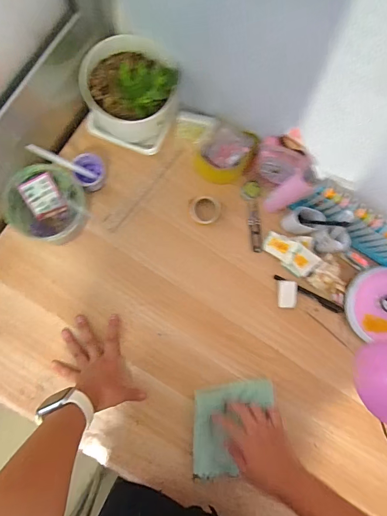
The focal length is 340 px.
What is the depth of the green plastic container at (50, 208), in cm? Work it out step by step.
Edges: (3, 203), (87, 203)
Actual size across the view ≈ 13.6 cm
Apparent size = 87 - 3 = 84 px
Depth = focal length × actual size / apparent size = 340 × 13.6 / 84 = 55.0 cm
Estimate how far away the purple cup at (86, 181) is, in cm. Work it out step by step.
Edges: (89, 153), (89, 192)
Actual size across the view ≈ 6.6 cm
Apparent size = 192 - 153 = 39 px
Depth = focal length × actual size / apparent size = 340 × 6.6 / 39 = 57.5 cm
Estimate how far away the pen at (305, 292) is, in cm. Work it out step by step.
Edges: (273, 278), (343, 311)
Actual size across the view ≈ 14.0 cm
Apparent size = √((343 - 273)² + (311 - 278)²) = 77 px
Depth = focal length × actual size / apparent size = 340 × 14.0 / 77 = 61.8 cm
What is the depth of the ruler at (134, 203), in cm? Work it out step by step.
Edges: (182, 152), (105, 229)
Actual size across the view ≈ 19.3 cm
Apparent size = √((182 - 105)² + (229 - 152)²) = 109 px
Depth = focal length × actual size / apparent size = 340 × 19.3 / 109 = 60.2 cm
